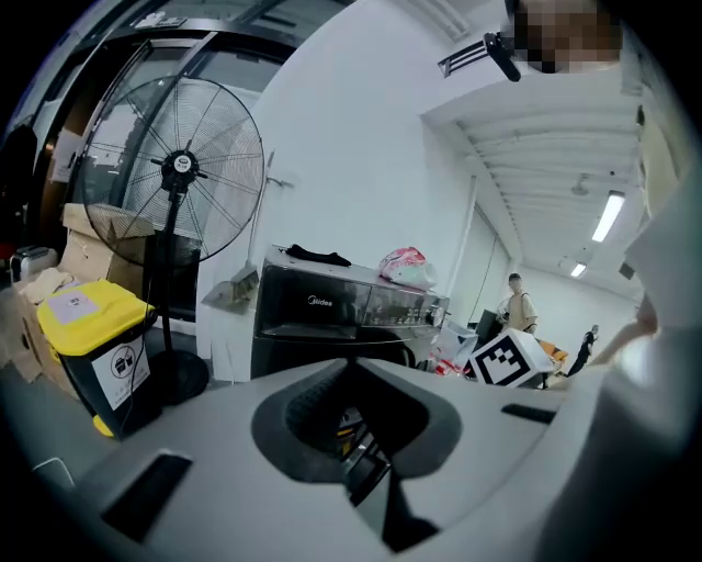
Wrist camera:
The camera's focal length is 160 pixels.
Prompt: What's the distance from my viewpoint to the surface at 237,142, in inches?
Response: 24.1

Prompt: Need the farther of the surface at 365,218 and the surface at 279,154 from the camera.
Response: surface at 365,218

Prompt: Tell me the distance from the camera to the surface at 372,260. Report lengths in inches.
Response: 48.2

Prompt: Please report the distance between the lens and the surface at 316,270. Report lengths in inches.
Response: 12.1

Prompt: Can you tell how far the surface at 505,279 is from the camera, in inches?
Response: 140.4

